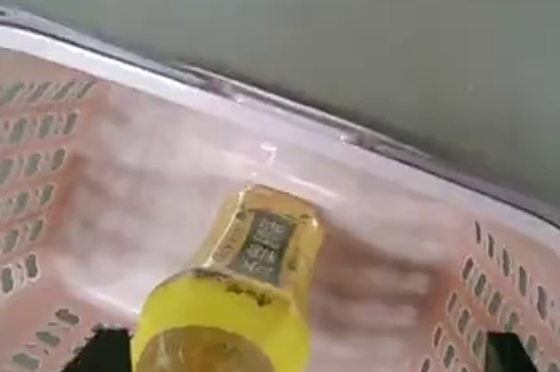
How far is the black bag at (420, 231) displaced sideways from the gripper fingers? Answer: The camera can't see the black bag from here.
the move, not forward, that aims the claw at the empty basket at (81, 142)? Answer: The camera can't see the empty basket from here.
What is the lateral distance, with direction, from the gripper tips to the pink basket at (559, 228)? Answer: 3.1 in to the right
